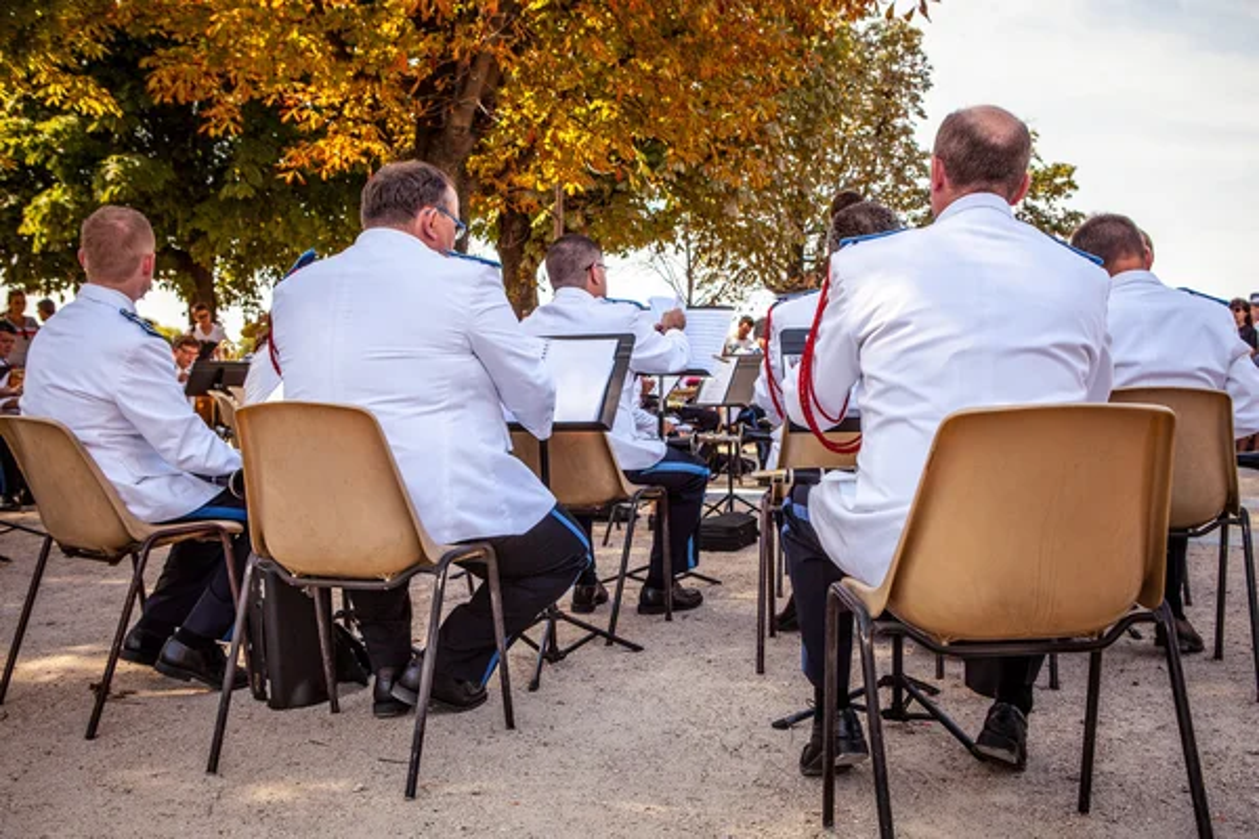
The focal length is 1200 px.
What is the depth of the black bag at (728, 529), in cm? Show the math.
Edges: (698, 534), (758, 532)
Real size ≈ 39.3 cm
Apparent size = √((758 − 698)² + (534 − 532)²) = 60 px
Depth = focal length × real size ÷ apparent size = 1200 × 39.3 ÷ 60 = 786.0 cm
